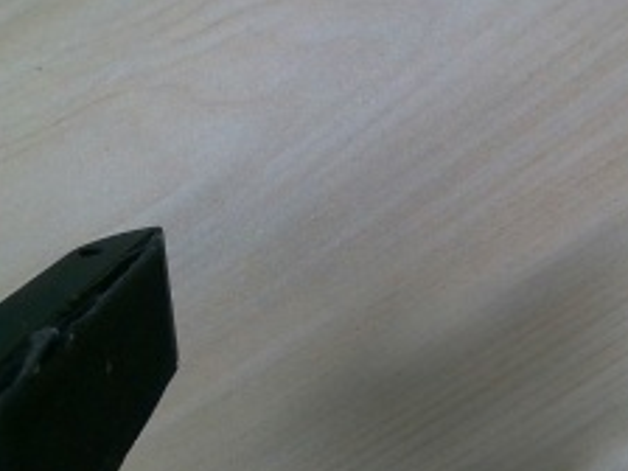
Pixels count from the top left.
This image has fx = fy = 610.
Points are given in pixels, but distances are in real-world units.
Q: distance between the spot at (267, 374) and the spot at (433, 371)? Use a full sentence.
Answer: The vector from the spot at (267, 374) to the spot at (433, 371) has a length of 3.6 cm.
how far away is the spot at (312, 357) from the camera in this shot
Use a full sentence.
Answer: From where the picture was taken, the spot at (312, 357) is about 13.4 cm away.
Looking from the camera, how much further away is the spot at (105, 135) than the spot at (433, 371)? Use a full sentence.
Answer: The depth gap between the spot at (433, 371) and the farther spot at (105, 135) is 2.1 cm.
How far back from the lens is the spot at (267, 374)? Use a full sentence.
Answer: As far as I can tell, the spot at (267, 374) is 13.6 cm from the camera.
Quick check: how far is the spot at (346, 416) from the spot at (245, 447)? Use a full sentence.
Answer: A straight line from the spot at (346, 416) to the spot at (245, 447) would be 2.3 cm long.
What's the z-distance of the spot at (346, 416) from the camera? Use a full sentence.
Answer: The depth at the spot at (346, 416) is 13.1 cm.
